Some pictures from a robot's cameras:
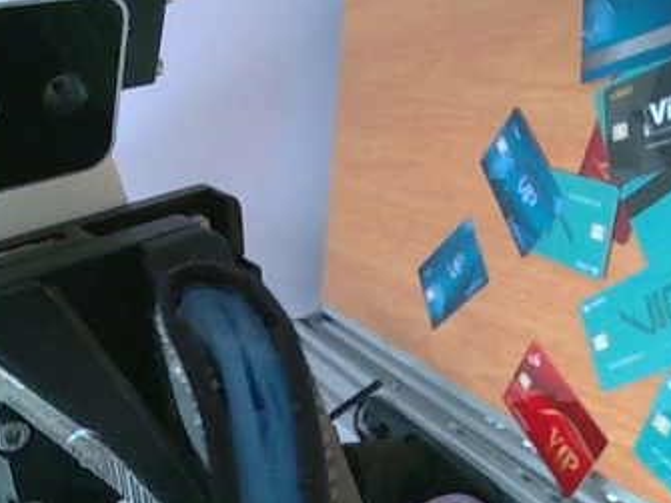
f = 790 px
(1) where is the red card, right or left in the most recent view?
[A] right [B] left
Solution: A
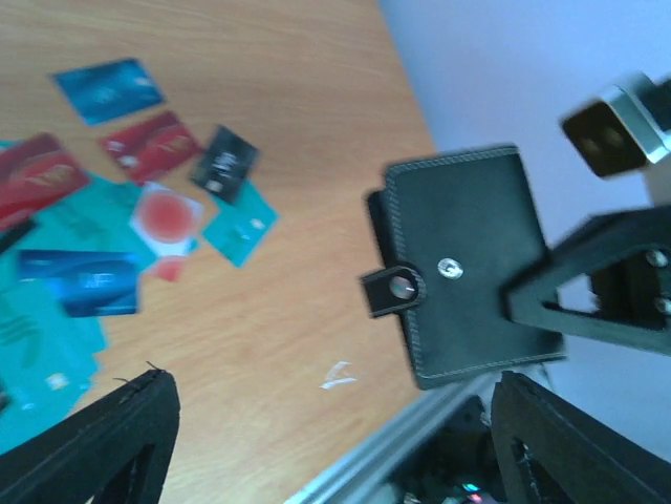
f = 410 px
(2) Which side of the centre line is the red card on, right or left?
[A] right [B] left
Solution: B
